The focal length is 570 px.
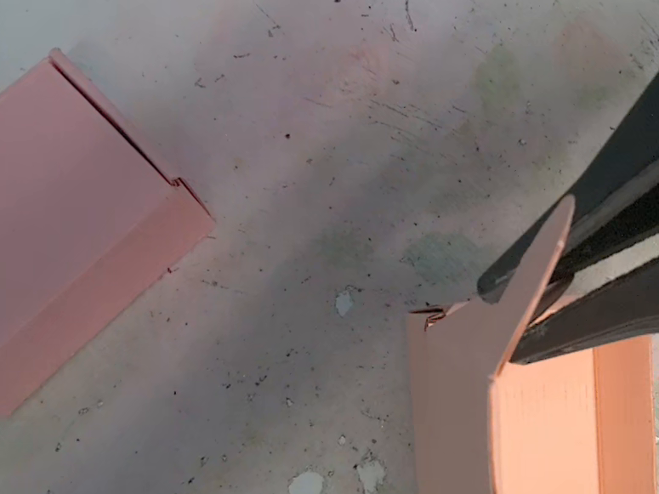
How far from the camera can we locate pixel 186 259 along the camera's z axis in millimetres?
378

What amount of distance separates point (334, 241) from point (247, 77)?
0.117m

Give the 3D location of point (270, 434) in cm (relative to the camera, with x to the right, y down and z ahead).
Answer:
(-3.1, 9.8, 33.1)

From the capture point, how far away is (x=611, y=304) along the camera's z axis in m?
0.107

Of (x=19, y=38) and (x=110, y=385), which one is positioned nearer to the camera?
(x=110, y=385)

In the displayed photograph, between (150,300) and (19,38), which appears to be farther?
(19,38)

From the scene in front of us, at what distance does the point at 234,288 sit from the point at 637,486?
0.248 m

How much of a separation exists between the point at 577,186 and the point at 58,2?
42.0 cm

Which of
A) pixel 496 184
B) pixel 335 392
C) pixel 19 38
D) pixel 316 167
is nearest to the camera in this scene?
pixel 335 392

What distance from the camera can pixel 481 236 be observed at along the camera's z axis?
13.56 inches

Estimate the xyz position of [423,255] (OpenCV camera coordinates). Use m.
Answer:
(0.057, 0.006, 0.348)

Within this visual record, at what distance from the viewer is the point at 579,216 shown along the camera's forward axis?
113 millimetres

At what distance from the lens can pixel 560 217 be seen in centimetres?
11.5

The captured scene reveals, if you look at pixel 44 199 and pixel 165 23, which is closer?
pixel 44 199

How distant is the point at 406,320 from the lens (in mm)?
337

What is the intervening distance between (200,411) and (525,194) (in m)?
0.223

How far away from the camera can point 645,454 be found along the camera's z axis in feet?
0.757

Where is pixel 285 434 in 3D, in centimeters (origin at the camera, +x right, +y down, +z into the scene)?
(-2.3, 9.9, 32.9)

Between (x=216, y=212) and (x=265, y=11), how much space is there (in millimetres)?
132

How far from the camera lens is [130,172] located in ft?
1.160

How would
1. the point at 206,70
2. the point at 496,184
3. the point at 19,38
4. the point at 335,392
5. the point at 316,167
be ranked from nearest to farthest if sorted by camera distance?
the point at 335,392, the point at 496,184, the point at 316,167, the point at 206,70, the point at 19,38

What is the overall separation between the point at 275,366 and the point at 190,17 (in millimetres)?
222

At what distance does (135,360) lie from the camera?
1.189ft
